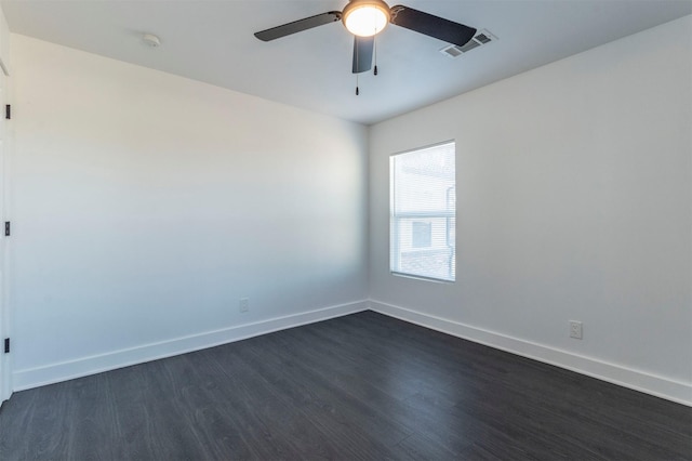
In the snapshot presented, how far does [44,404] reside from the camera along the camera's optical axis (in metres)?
2.23

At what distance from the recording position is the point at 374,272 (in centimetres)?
457

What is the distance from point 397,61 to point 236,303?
277 cm

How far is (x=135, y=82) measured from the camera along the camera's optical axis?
2.86 metres

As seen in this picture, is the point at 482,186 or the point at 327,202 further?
the point at 327,202

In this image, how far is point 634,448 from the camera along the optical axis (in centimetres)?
176

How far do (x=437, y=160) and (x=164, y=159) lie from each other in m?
2.83

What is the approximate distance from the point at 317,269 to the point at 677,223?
324 centimetres

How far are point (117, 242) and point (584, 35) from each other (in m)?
3.99

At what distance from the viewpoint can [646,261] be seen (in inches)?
93.3

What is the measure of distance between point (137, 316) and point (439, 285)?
3.01m

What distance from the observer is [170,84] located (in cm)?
303

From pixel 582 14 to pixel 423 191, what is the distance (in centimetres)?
213

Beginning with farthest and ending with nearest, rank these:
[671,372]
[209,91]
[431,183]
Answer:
1. [431,183]
2. [209,91]
3. [671,372]

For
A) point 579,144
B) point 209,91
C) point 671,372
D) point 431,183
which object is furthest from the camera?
point 431,183

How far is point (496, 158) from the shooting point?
3207mm

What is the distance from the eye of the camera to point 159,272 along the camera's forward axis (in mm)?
2990

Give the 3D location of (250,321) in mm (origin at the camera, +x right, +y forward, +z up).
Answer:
(-1022, 3527, -976)

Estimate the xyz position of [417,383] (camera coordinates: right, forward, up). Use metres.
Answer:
(0.54, 2.50, -1.16)

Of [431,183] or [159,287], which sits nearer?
[159,287]

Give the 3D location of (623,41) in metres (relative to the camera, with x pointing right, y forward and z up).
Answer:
(2.05, 2.45, 1.40)

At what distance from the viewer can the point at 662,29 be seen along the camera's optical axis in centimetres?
229

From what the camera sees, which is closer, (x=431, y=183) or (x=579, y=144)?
(x=579, y=144)
